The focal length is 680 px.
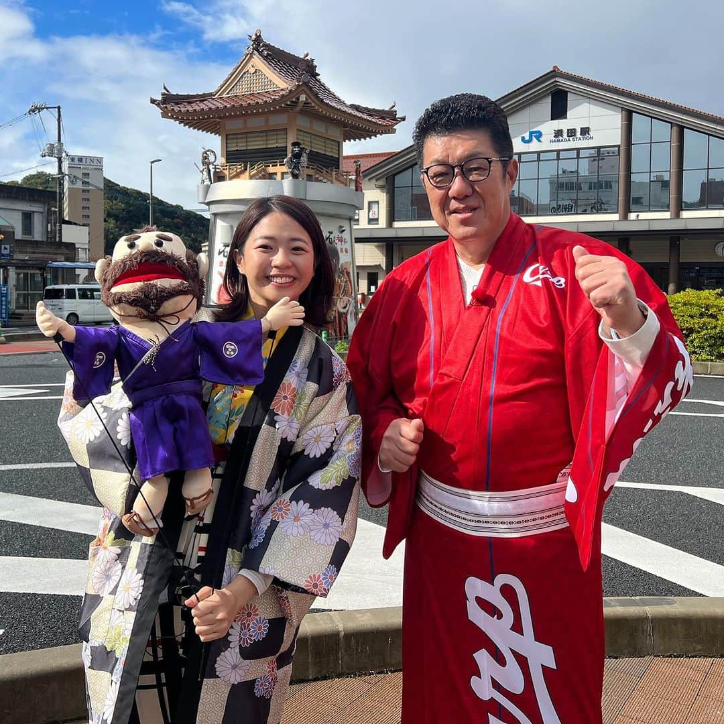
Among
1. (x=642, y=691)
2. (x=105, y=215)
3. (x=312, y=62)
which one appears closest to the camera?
(x=642, y=691)

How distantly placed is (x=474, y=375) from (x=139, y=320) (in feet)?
2.82

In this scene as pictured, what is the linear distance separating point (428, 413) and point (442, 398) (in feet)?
0.22

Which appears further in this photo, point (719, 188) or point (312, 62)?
point (719, 188)

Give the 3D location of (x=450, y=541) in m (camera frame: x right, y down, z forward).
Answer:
(0.24, 0.48, 1.82)

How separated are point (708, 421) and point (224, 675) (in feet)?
25.4

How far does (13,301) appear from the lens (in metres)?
30.0

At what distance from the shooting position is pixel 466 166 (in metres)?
1.79

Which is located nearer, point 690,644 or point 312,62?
point 690,644

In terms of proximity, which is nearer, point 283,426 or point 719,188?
point 283,426

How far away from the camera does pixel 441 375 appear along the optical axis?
1812 millimetres

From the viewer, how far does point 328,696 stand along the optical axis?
2637mm

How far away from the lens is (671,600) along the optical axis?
3102mm

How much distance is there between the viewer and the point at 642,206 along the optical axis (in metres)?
24.2

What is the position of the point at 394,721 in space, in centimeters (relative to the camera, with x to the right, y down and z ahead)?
(12, 131, 249)

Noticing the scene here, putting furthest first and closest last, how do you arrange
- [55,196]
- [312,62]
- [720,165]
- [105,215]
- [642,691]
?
[105,215]
[55,196]
[720,165]
[312,62]
[642,691]

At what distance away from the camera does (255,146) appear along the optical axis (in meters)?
18.5

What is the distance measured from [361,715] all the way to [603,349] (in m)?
1.70

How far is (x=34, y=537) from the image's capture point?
4418 mm

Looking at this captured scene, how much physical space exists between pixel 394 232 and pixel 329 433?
26.0m

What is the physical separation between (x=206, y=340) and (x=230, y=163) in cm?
1793

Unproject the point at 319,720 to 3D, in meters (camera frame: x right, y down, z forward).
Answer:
(-0.16, 1.31, 2.49)

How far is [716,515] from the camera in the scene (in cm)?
493
